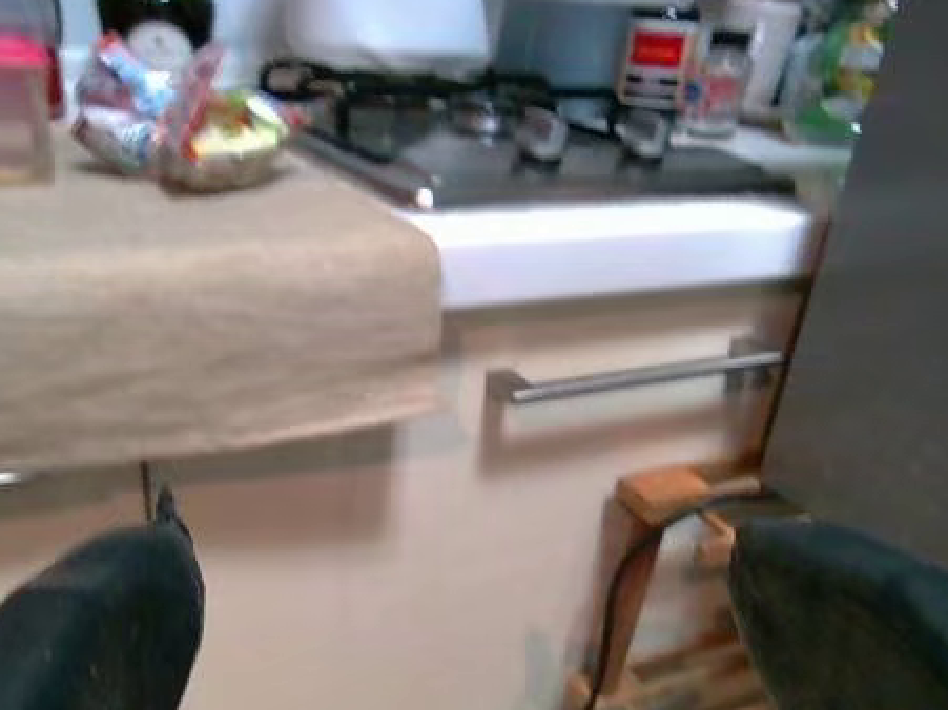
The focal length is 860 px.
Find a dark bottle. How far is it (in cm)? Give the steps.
Pixel: (154, 3)
Edges: (99, 13), (213, 13)
Size in pixels = 213 − 99 = 114 px
Actual size ≈ 9.1 cm
Depth = focal length × actual size / size in pixels = 860 × 9.1 / 114 = 68.6 cm
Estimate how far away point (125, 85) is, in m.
0.44
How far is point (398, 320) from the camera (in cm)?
38.4
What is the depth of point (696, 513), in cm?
52.1
